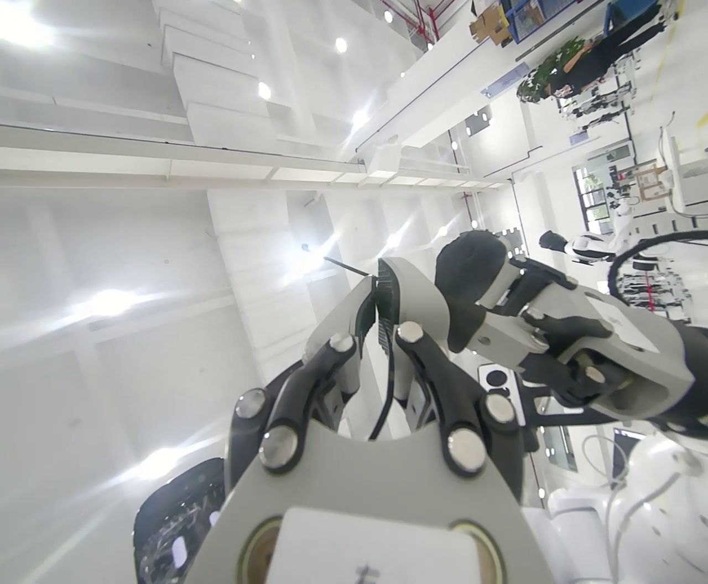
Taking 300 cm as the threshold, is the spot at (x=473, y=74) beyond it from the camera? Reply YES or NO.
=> YES.
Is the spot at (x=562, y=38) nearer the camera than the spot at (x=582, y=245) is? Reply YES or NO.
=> NO.
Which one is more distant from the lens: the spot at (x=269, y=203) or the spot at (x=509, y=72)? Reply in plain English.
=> The spot at (x=269, y=203) is the farther one.
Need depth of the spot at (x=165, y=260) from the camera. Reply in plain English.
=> It's about 490 cm away.
